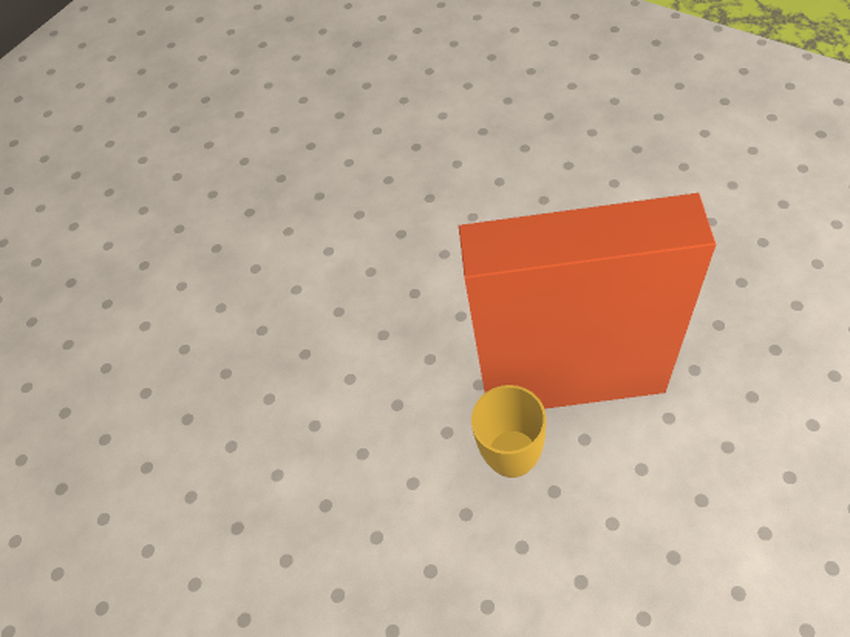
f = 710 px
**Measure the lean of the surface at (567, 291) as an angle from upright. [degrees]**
0

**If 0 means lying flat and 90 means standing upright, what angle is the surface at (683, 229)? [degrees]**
0

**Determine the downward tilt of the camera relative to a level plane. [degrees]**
57

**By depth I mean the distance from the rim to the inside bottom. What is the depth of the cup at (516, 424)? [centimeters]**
6.2

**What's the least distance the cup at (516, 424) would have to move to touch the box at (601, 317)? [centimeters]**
0.8

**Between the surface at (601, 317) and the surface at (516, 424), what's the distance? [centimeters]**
12.5

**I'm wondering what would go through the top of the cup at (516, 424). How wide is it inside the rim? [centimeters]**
4.5

